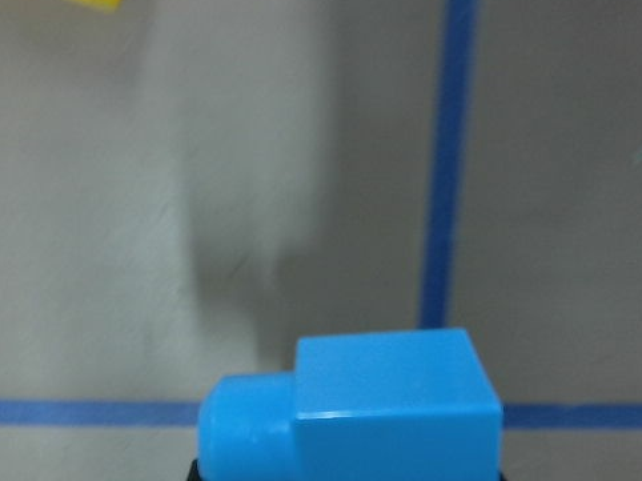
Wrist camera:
Let me check the distance from the spot at x=545, y=347 to the spot at x=175, y=433. Give it in centimeters. Digits only. 13.2
What depth does the camera see the spot at x=165, y=372 at, in centimeters? Digits only. 21.4
Tell me how far into the scene the spot at x=91, y=340 sits, measured from the camera. Give it in centimeters. Digits only. 21.1
Is the spot at x=545, y=347 at less than 32cm from the camera? Yes.
Range to the spot at x=405, y=225, in centimeters? Digits only. 20.3
